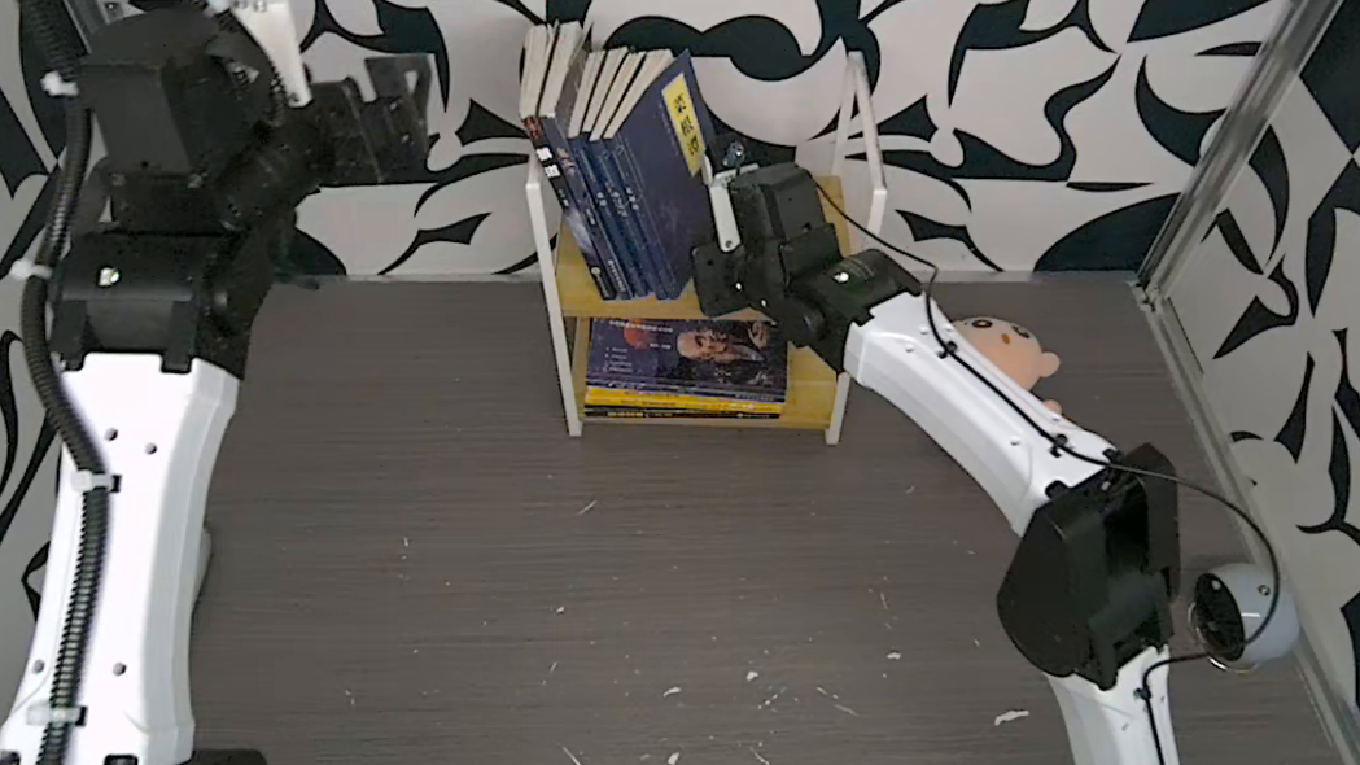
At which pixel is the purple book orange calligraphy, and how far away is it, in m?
(552, 138), 0.804 m
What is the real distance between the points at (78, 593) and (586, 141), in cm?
53.0
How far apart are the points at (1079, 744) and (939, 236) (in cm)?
74.5
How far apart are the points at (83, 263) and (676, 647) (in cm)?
63.7
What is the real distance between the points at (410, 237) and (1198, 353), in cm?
99.9
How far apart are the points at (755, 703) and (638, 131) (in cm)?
52.0
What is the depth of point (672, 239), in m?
0.911
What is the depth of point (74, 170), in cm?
46.9
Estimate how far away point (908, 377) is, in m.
0.646
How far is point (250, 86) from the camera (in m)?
0.583
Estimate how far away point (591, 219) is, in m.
0.863
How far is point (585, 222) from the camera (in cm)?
86.4
